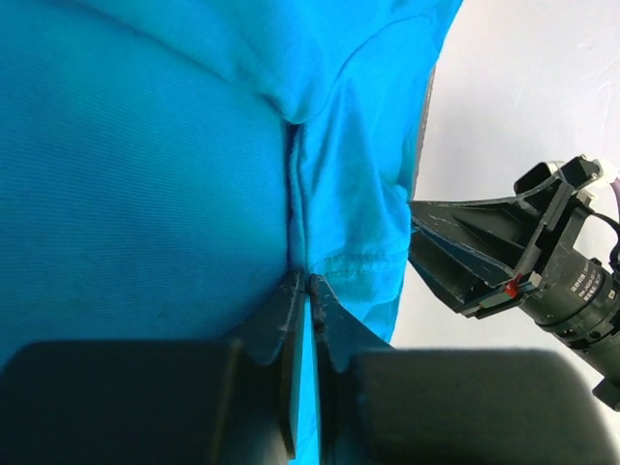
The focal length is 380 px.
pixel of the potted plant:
not in this picture
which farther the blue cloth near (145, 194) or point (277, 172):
point (277, 172)
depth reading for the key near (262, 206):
not in this picture
